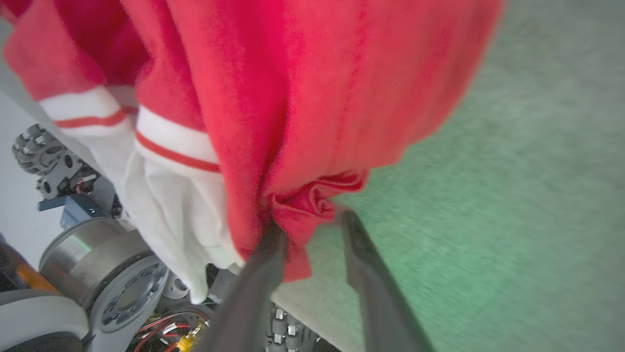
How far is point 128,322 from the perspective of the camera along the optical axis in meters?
0.388

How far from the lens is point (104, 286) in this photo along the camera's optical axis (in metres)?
0.325

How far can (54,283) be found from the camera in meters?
0.318

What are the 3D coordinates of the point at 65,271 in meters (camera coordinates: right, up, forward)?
(-0.341, -0.134, 0.321)

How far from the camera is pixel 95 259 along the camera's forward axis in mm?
331

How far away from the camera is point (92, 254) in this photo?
0.333m

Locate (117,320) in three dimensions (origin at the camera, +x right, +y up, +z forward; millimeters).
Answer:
(-303, -229, 367)

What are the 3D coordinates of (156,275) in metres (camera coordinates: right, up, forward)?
(-0.263, -0.171, 0.409)

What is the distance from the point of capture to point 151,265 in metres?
0.378

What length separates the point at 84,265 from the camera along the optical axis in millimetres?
326

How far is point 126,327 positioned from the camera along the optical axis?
1.269ft

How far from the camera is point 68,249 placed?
332 mm
